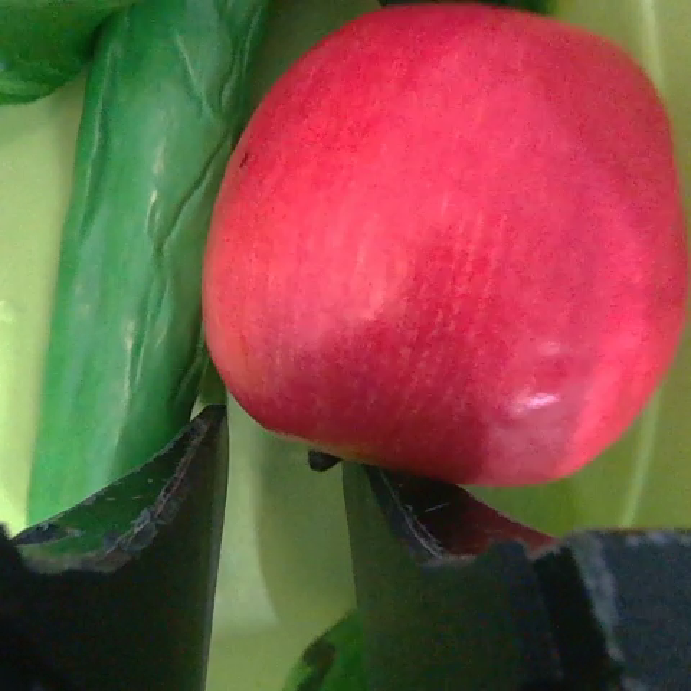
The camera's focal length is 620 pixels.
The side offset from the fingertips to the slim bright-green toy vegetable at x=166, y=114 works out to 21 millimeters to the left.
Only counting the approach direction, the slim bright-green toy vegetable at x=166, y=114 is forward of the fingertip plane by 20 millimeters.
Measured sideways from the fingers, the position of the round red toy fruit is 22 millimeters to the right.
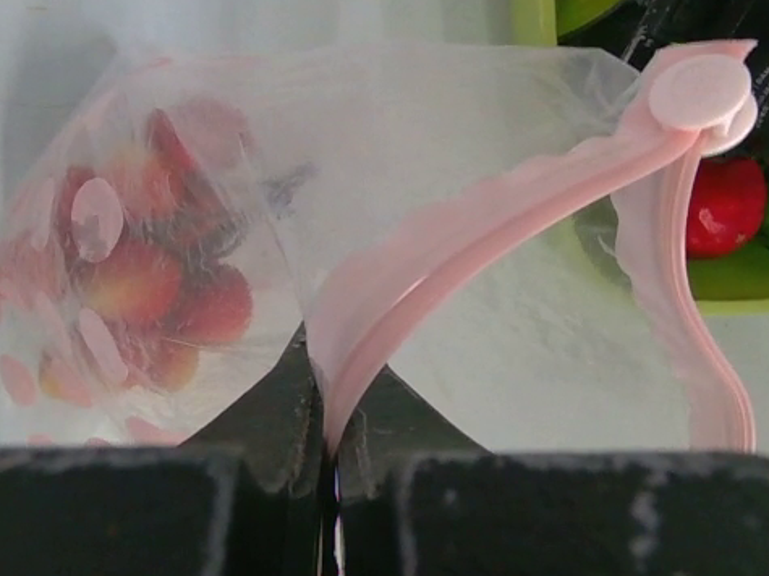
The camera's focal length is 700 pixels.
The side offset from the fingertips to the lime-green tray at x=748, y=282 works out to 244 millimeters to the right.
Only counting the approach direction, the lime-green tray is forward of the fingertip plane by 163 millimeters.
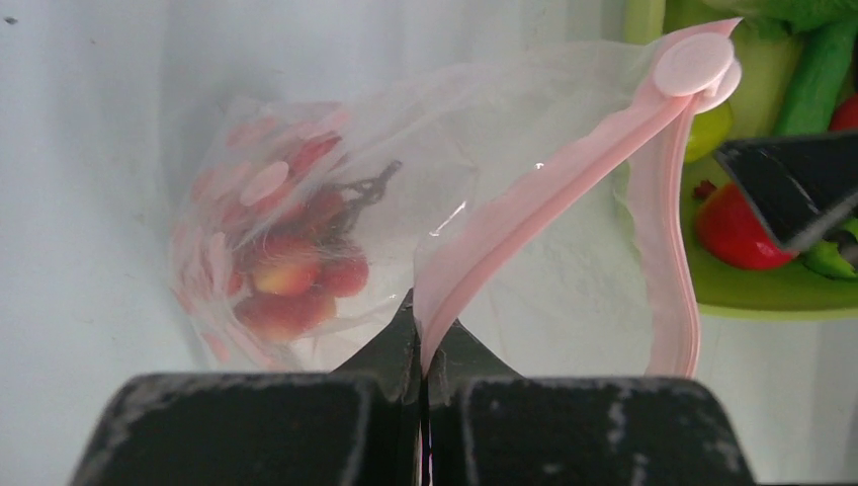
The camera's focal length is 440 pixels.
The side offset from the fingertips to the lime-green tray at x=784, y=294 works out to 280 millimeters to the right.
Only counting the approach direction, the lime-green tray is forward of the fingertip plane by 107 millimeters.
